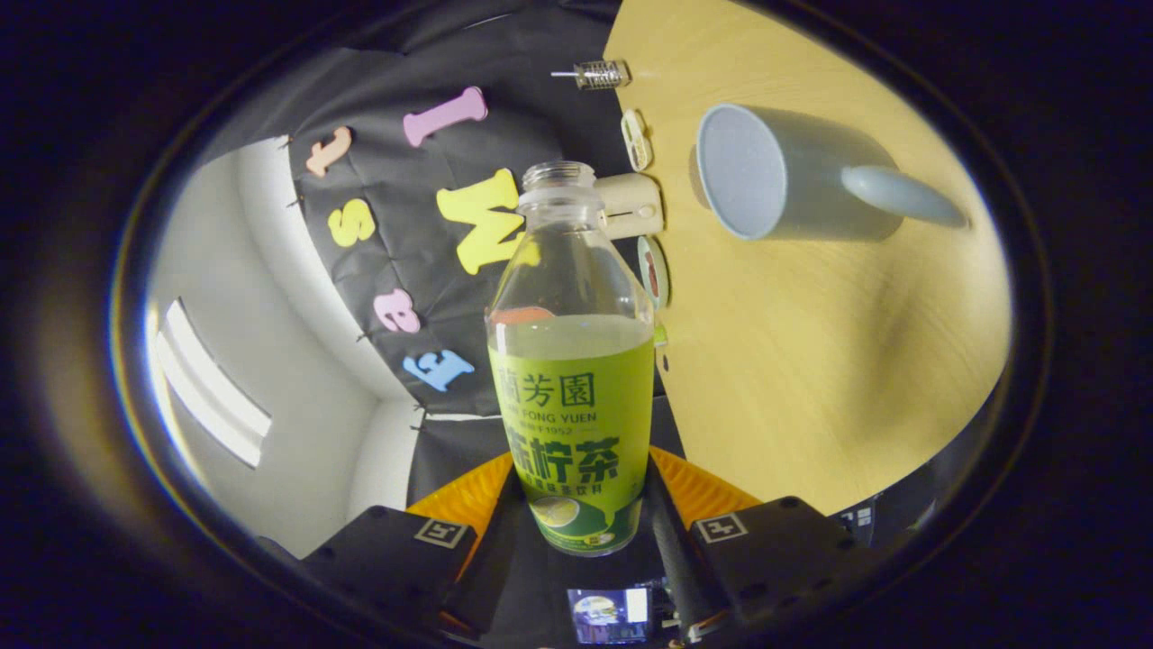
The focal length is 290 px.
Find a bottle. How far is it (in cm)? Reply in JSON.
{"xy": [570, 312], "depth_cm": 8.4}
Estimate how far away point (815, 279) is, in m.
0.176
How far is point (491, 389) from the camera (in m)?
1.355
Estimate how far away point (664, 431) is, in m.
1.100
